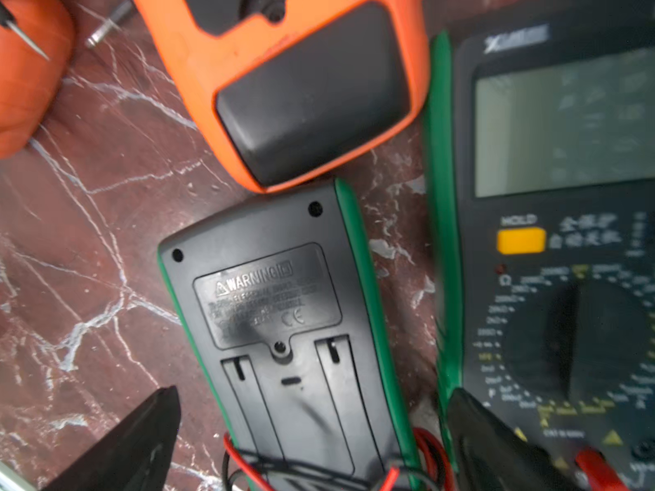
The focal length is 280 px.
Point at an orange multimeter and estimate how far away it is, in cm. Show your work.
Pixel: (300, 78)
Edges: (182, 96), (425, 96)
Apparent size = 425 − 182 = 243 px
Real size ≈ 7.6 cm
Depth = focal length × real size ÷ apparent size = 280 × 7.6 ÷ 243 = 8.8 cm
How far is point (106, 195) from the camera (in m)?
0.146
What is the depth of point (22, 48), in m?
0.111
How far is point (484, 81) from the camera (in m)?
0.085
